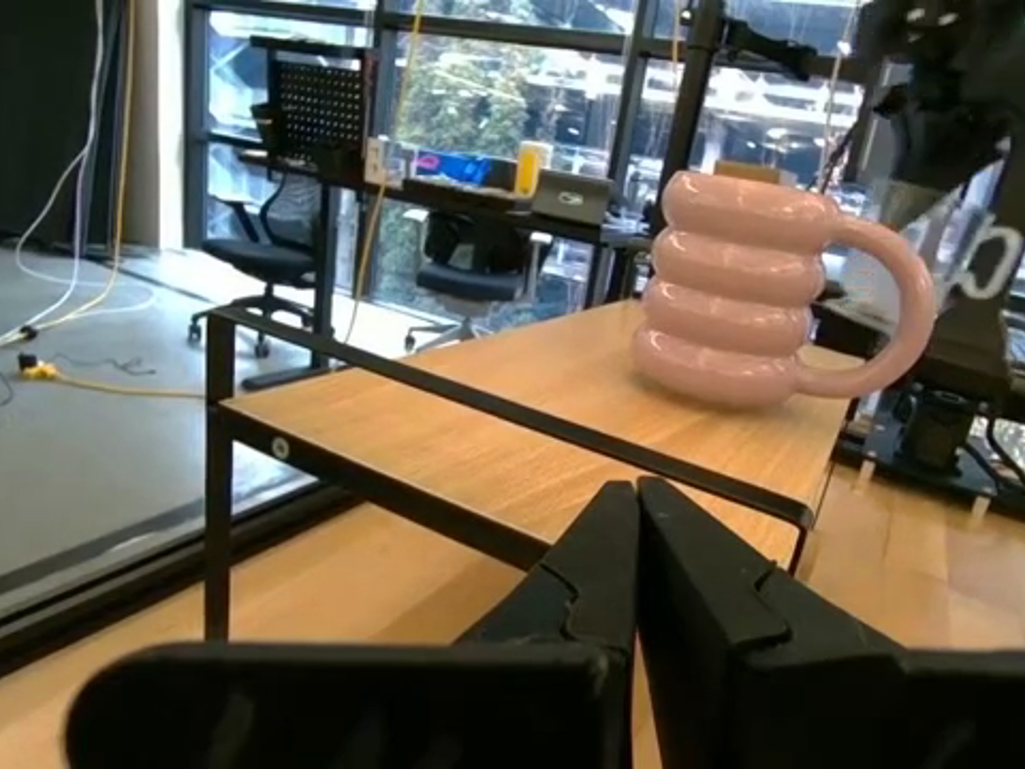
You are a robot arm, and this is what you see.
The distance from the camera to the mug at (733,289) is 31 cm.
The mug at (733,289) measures 12 cm across.
